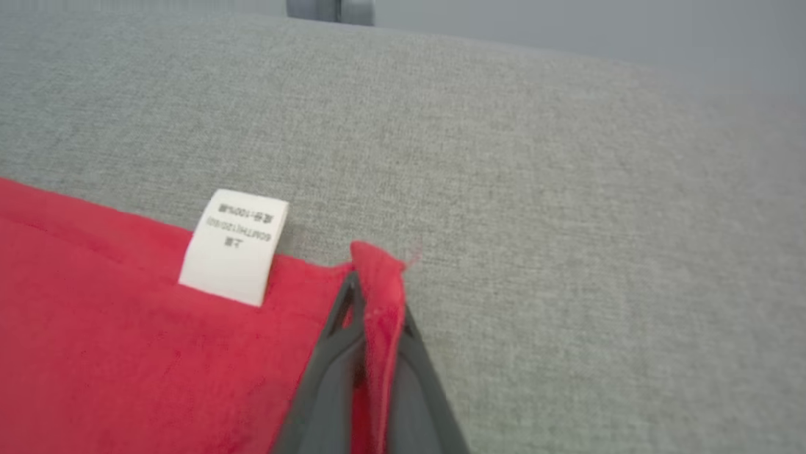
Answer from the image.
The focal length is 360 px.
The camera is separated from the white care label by 10 cm.
